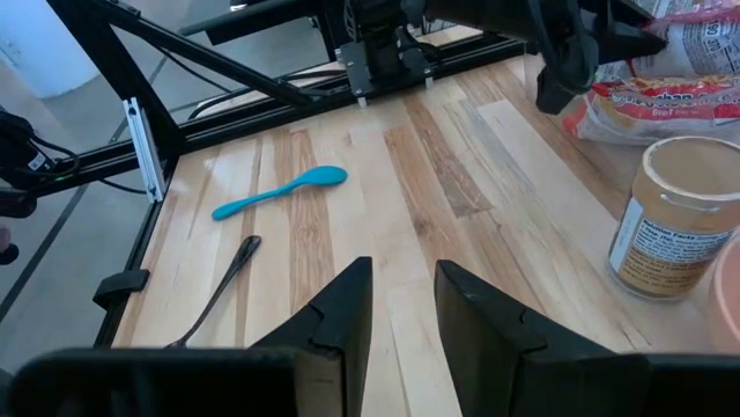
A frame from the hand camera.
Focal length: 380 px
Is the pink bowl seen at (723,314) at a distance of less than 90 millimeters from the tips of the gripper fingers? no
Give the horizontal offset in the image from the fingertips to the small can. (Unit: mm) right by 173 millimeters
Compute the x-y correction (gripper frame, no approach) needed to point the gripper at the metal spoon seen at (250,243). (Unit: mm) left by 145 millimeters, then down by 127 millimeters
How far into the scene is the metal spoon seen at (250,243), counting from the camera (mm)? around 418 millimeters
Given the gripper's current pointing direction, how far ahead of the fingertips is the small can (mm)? around 109 millimeters
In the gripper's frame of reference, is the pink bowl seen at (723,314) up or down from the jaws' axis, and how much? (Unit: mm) down by 65 millimeters
